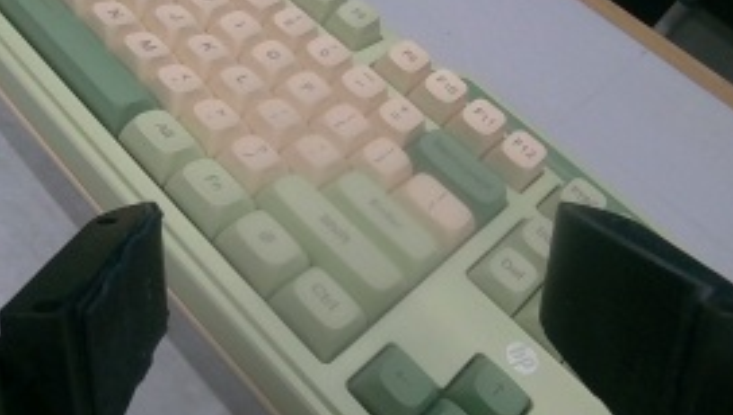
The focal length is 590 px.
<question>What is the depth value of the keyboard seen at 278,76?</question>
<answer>0.208 metres</answer>
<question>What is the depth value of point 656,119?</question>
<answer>0.357 metres</answer>
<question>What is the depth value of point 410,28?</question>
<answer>0.327 metres</answer>
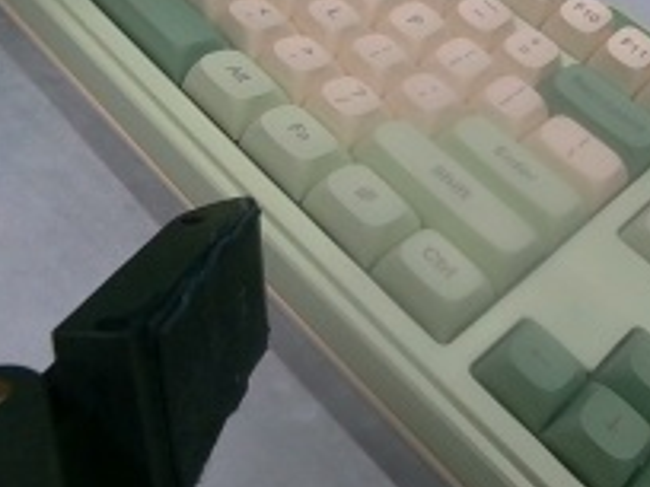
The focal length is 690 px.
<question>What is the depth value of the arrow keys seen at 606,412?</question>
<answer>0.130 metres</answer>
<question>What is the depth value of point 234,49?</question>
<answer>0.190 metres</answer>
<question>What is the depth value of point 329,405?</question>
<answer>0.157 metres</answer>
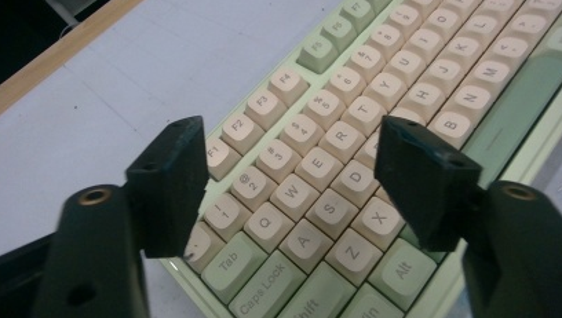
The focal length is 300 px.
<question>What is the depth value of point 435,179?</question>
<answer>0.078 metres</answer>
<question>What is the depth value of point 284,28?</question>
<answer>0.248 metres</answer>
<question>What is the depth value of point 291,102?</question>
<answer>0.167 metres</answer>
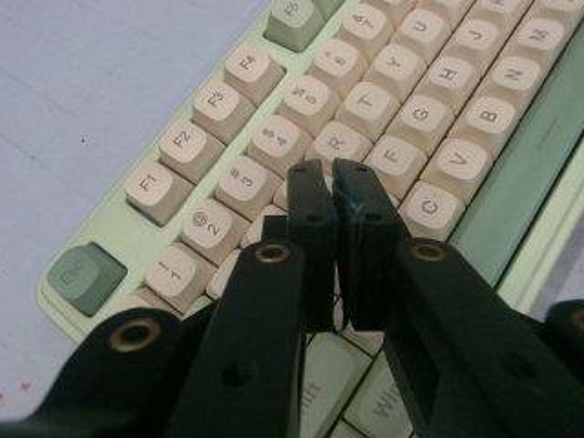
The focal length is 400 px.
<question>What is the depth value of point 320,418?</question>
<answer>0.106 metres</answer>
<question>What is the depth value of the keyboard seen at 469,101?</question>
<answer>0.135 metres</answer>
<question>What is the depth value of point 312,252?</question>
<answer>0.083 metres</answer>
